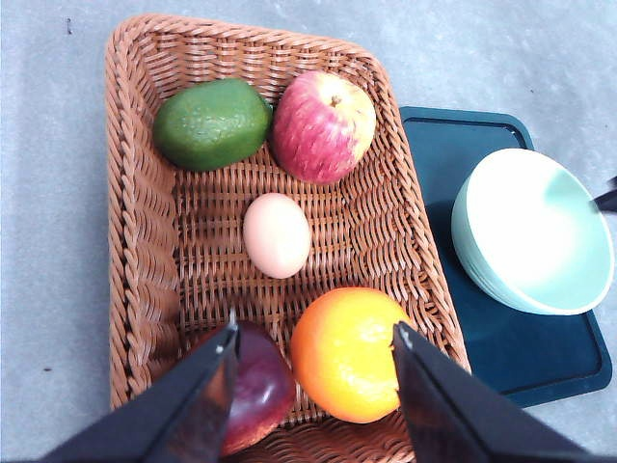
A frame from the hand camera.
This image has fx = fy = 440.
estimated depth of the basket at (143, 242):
239 mm
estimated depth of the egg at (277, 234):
277 mm
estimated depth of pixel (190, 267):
287 mm
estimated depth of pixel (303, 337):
254 mm
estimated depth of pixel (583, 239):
378 mm
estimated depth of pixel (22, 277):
265 mm
